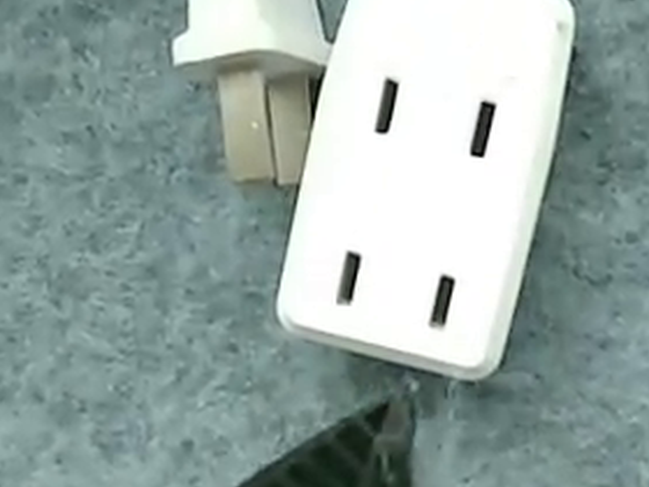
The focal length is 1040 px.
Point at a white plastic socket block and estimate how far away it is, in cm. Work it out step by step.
Pixel: (443, 82)
Endpoints: (316, 113), (549, 164)
Apparent size = sqrt((549 - 316)^2 + (164 - 113)^2) = 239 px
True size ≈ 2.9 cm
Depth = focal length * true size / apparent size = 1040 * 2.9 / 239 = 12.6 cm
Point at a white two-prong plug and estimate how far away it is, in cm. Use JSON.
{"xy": [253, 42], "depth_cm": 12.5}
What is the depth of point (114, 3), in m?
0.150
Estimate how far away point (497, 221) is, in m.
0.126
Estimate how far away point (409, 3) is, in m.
0.125
